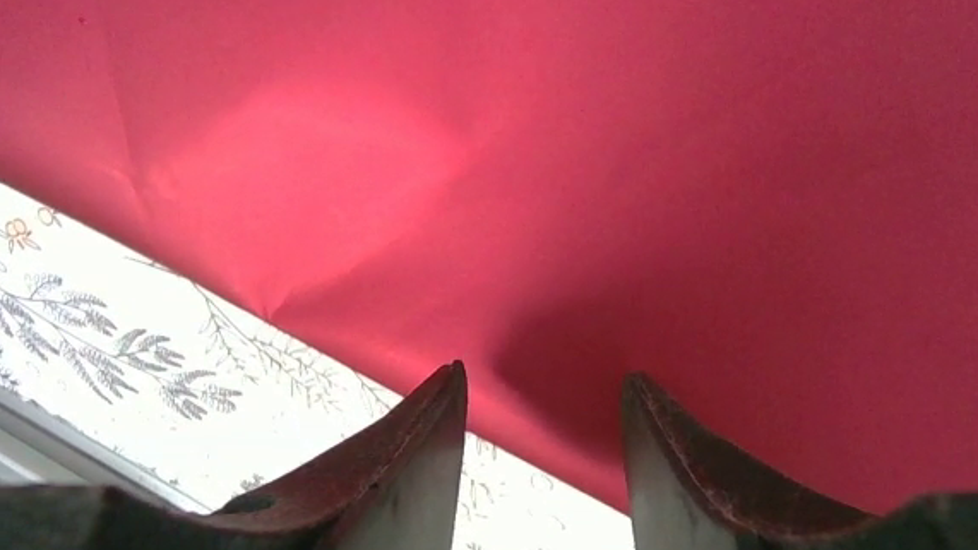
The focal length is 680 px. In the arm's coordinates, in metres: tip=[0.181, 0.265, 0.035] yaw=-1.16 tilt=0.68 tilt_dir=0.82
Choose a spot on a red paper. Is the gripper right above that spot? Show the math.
Red paper: pixel (598, 113)
Going straight down, the gripper lands at: (565, 359)
Offset right in the image ≈ 0.007 m
Offset up in the image ≈ 0.058 m
Image right, in the arm's axes = (cos(yaw), sin(yaw)) = (cos(-1.16), sin(-1.16)) = (0.399, -0.917)
Image up, in the arm's axes = (-sin(yaw), cos(yaw)) = (0.917, 0.399)
Move = offset right · image right + offset up · image up = 0.007 · (0.399, -0.917) + 0.058 · (0.917, 0.399) = (0.056, 0.017) m
New position = tip + move = (0.181, 0.265) + (0.056, 0.017) = (0.237, 0.282) m
Distance to move = √(0.056² + 0.017²) = 0.059 m
Lined up (within 0.02 m)? 0.059 ≥ 0.02, so no
